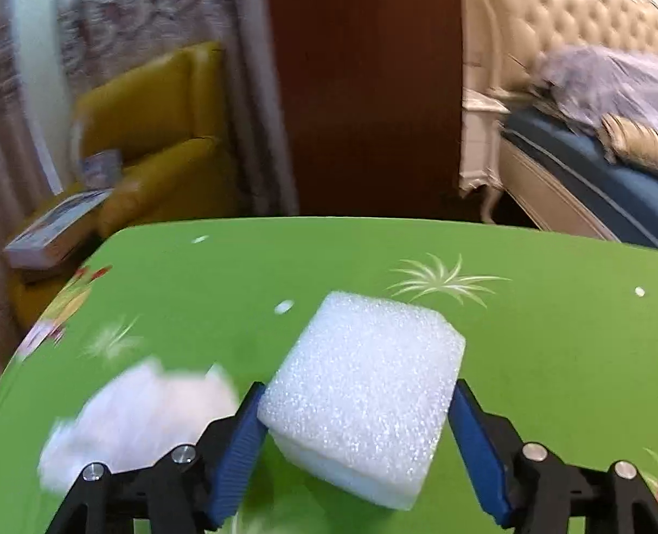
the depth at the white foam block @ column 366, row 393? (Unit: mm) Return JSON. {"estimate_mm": 100}
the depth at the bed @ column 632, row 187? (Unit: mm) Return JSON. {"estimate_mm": 620}
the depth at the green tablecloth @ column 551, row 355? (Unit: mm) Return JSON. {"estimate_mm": 155}
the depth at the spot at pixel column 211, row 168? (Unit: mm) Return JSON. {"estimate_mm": 1111}
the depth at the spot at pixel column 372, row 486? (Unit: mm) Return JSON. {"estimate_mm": 88}
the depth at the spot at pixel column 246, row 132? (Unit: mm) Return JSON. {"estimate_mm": 1421}
